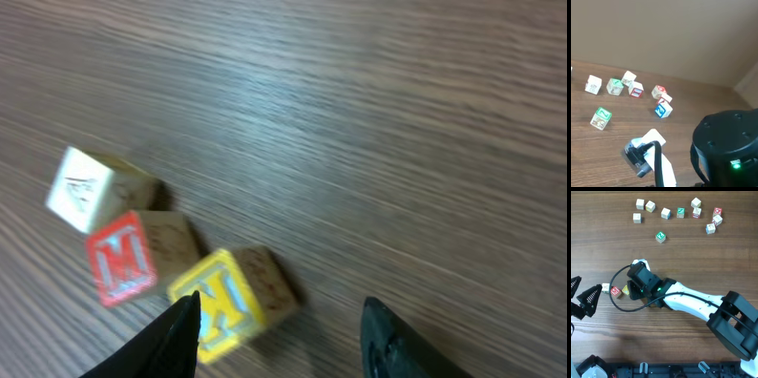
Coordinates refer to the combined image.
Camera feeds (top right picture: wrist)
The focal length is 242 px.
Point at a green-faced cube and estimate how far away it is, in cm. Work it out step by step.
Position in the image: (601, 118)
Edges: (595, 127), (606, 110)
Apparent size = √((606 - 595)² + (127 - 110)²) = 20 px
True size ≈ 4.3 cm
Depth = focal length · true size / apparent size = 242 · 4.3 / 20 = 52.0 cm
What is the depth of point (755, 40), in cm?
95.9
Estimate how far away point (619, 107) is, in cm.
58.5
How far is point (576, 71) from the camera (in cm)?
61.2
